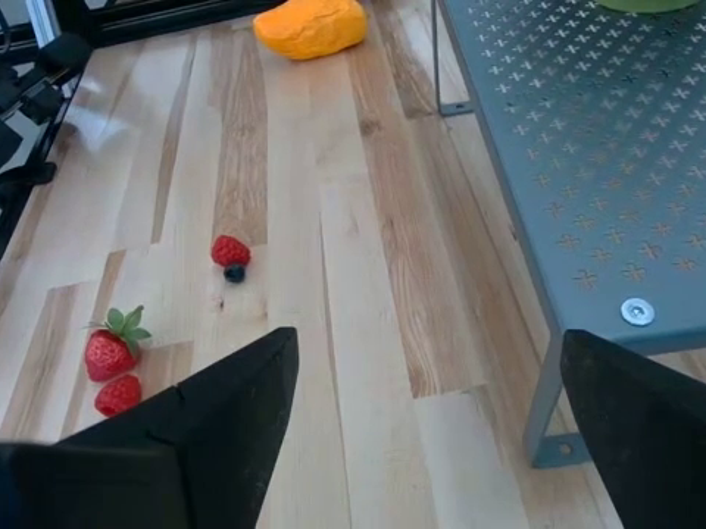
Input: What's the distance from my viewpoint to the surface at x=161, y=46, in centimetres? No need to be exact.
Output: 62
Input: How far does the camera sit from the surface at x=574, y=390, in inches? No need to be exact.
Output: 4
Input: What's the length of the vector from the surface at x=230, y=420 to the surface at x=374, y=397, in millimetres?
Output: 211
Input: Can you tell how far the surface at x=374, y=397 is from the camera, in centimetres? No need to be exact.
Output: 28
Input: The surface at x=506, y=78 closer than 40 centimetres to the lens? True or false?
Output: true
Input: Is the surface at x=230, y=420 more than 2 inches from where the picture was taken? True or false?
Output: true
